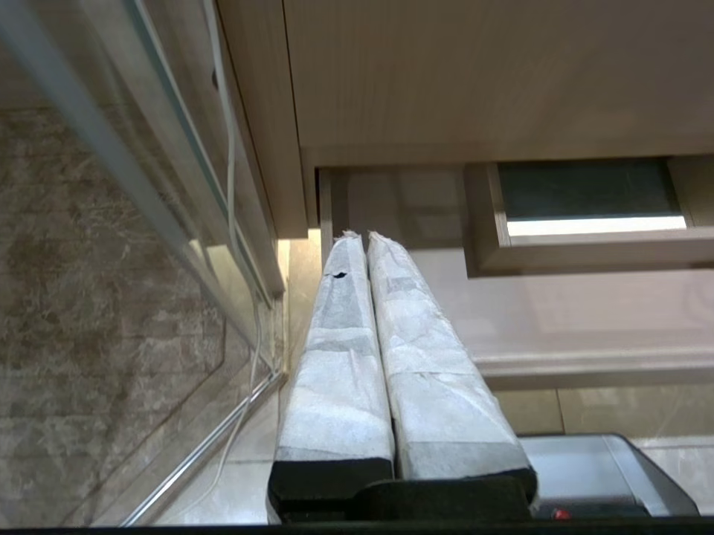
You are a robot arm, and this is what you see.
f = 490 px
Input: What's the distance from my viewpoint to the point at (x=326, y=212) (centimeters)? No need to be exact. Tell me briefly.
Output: About 68cm from the camera.
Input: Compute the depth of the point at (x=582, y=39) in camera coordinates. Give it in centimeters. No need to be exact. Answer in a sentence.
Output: I'd estimate 47cm.
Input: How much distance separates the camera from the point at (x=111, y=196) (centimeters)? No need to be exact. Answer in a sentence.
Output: The point at (x=111, y=196) sits about 99cm away.
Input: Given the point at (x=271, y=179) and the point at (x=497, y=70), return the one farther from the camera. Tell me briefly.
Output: The point at (x=271, y=179), I'd say.
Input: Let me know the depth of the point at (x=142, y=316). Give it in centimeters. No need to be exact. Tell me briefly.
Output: 92cm, roughly.
